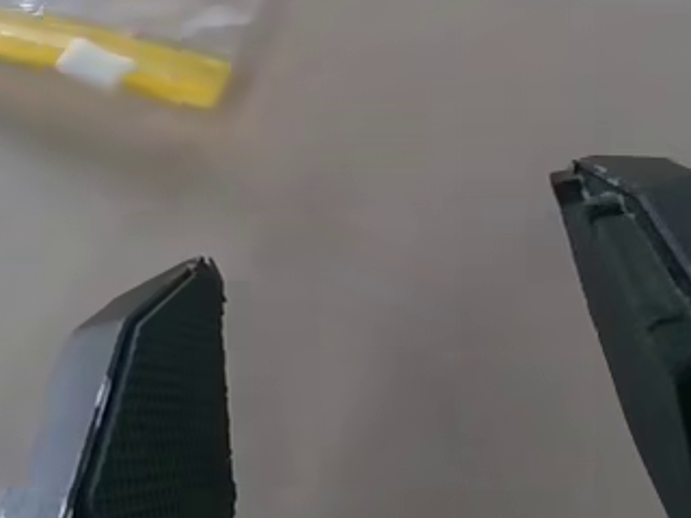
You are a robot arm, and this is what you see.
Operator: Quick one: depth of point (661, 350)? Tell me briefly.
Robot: Close to 6.6 centimetres.
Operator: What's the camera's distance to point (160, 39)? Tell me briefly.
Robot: That's 16.5 centimetres.
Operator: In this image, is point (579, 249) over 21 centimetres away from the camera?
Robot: Nope
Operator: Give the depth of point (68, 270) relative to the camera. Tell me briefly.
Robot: The camera is 14.2 centimetres from point (68, 270).
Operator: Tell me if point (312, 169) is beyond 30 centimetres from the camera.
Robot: Nope
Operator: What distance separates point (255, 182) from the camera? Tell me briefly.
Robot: It's about 14.7 centimetres away.
